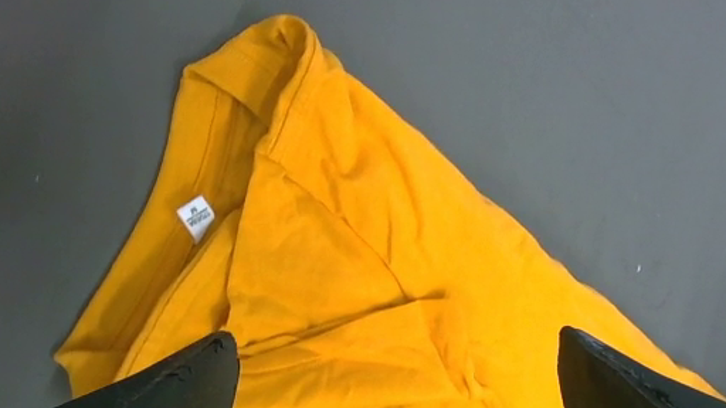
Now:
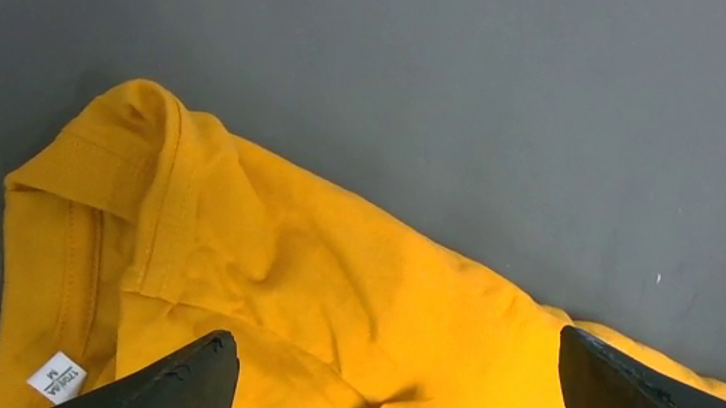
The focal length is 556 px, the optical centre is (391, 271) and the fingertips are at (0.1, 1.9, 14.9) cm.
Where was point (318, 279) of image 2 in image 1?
[386, 183]
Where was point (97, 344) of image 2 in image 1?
[221, 201]
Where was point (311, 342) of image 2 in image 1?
[372, 233]
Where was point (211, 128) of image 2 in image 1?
[333, 63]
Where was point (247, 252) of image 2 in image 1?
[340, 152]
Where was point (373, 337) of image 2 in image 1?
[418, 240]
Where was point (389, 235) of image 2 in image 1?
[440, 166]
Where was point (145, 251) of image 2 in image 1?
[278, 126]
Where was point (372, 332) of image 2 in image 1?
[418, 235]
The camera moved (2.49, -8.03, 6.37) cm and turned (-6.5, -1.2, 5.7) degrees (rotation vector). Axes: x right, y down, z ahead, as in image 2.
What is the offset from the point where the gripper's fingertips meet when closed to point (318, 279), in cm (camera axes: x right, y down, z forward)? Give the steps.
Match in image 1: (386, 183)
Lens distortion: small
With the camera's turn undone = (386, 183) rotated by (6.5, 1.2, -5.7) degrees = (386, 117)
Parallax in y = 117 − 279 = -162 px
Pixels from centre = 117 − 271 = -154 px
Depth = (focal length × move down − pixels from centre × move ahead) / parallax = (556 × (-8.03) − (-154) × 6.37) / (-162) = (-4464.68 − (-980.98)) / (-162) = -3483.7 / (-162) = 21.5 cm
Right of the camera = (x − centre x) × depth / focal length = (318 − 391) × 21.5 / 556 = -2.8 cm
Down from the camera = (y − centre y) × depth / focal length = (279 − 271) × 21.5 / 556 = 0.3 cm
Offset = (right, down, depth) − fingertips = (-2.8, 0.3, 21.5) − (0.1, 1.9, 14.9) = (-2.9, -1.6, 6.6) cm
Would the fingertips close on that exact spot? no
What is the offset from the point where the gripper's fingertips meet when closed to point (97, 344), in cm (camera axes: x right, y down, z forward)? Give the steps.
Match in image 1: (221, 201)
Lens distortion: small
With the camera's turn undone = (221, 201) rotated by (6.5, 1.2, -5.7) degrees = (221, 154)
Parallax in y = 154 − 344 = -190 px
Pixels from centre = 154 − 271 = -117 px
Depth = (focal length × move down − pixels from centre × move ahead) / parallax = (556 × (-8.03) − (-117) × 6.37) / (-190) = (-4464.68 − (-745.29)) / (-190) = -3719.39 / (-190) = 19.6 cm
Right of the camera = (x − centre x) × depth / focal length = (97 − 391) × 19.6 / 556 = -10.4 cm
Down from the camera = (y − centre y) × depth / focal length = (344 − 271) × 19.6 / 556 = 2.6 cm
Offset = (right, down, depth) − fingertips = (-10.4, 2.6, 19.6) − (0.1, 1.9, 14.9) = (-10.5, 0.7, 4.7) cm
Would the fingertips close on that exact spot? no
